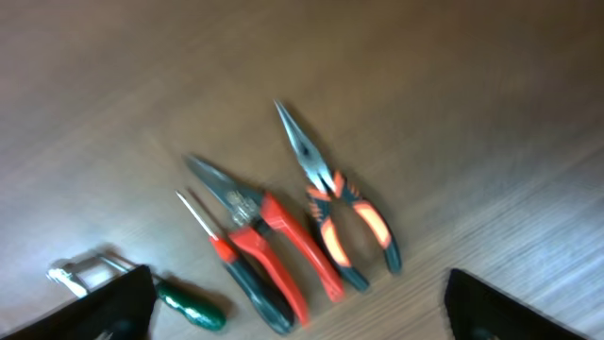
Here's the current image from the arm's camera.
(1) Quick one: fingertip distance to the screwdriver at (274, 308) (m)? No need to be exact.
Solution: 0.17
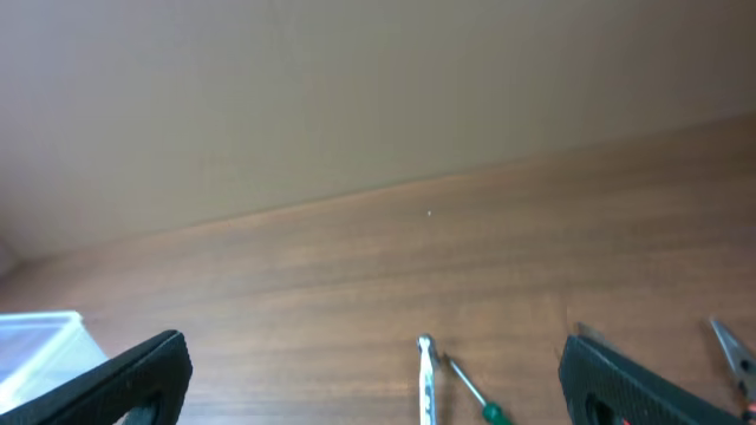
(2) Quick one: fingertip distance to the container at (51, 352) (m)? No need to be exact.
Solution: 0.43
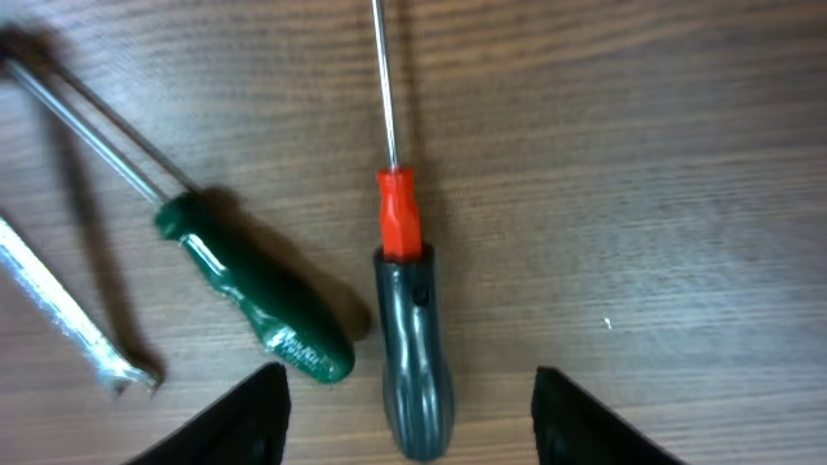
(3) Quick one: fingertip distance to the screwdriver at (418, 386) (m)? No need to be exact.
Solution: 0.03
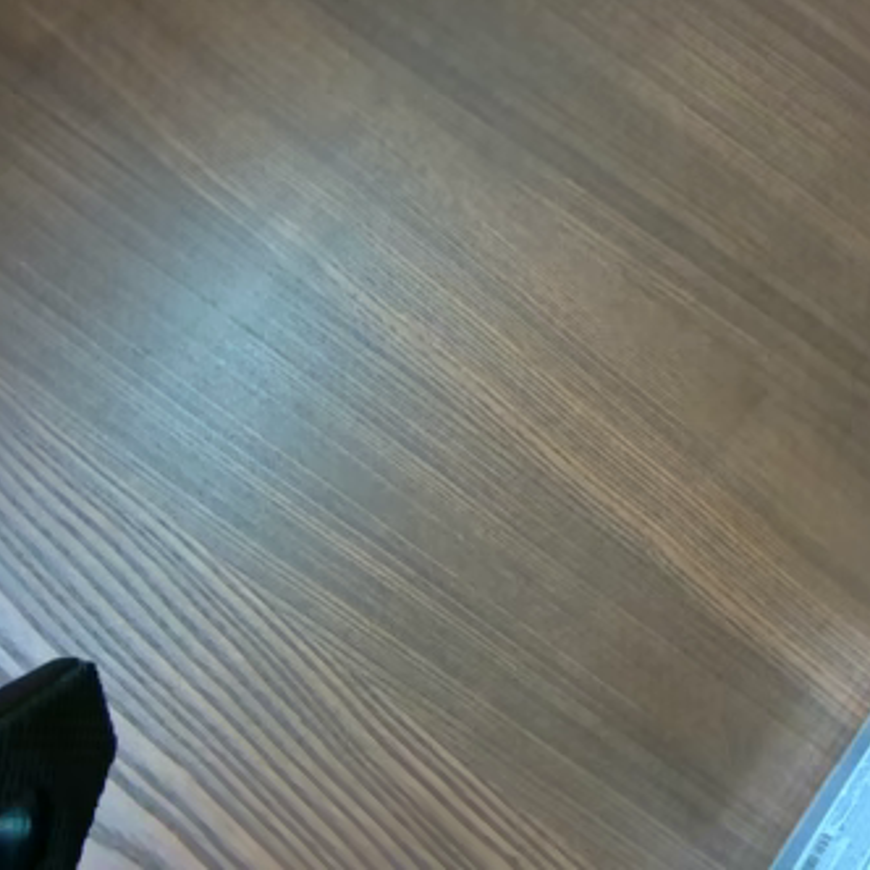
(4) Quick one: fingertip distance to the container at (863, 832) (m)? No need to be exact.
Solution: 0.36
